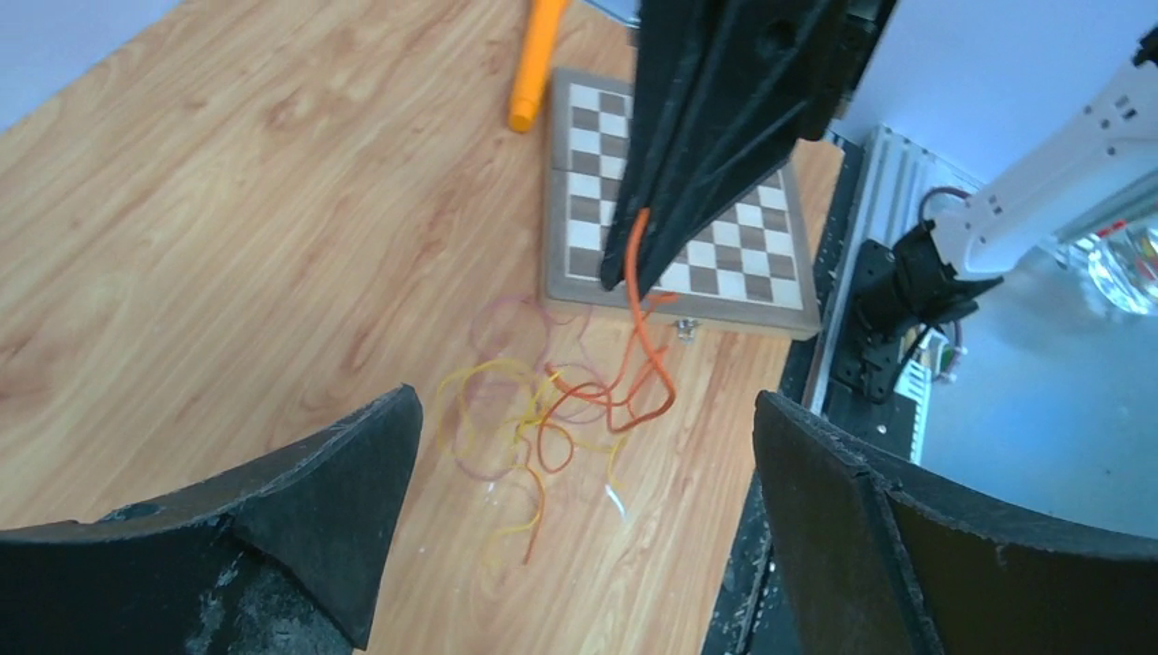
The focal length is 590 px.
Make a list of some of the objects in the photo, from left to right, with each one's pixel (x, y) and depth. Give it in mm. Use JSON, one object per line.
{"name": "pink string", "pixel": [477, 389], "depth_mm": 509}
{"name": "yellow string", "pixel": [520, 373], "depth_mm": 526}
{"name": "orange stick", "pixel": [526, 97], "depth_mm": 621}

